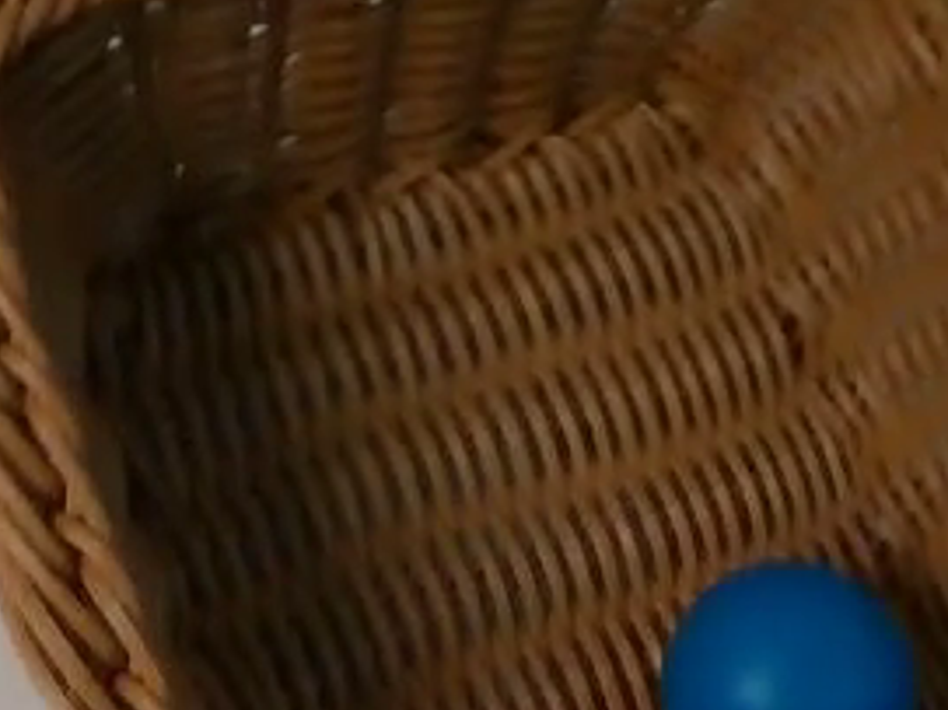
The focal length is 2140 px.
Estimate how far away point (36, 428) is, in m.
0.31
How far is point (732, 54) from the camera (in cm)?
42.5
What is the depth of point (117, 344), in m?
0.37
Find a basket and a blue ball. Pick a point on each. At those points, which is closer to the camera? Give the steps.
Basket: pixel (432, 264), depth ≈ 40.3 cm
Blue ball: pixel (792, 687), depth ≈ 36.3 cm
Comparison: 36.3 < 40.3
Answer: blue ball
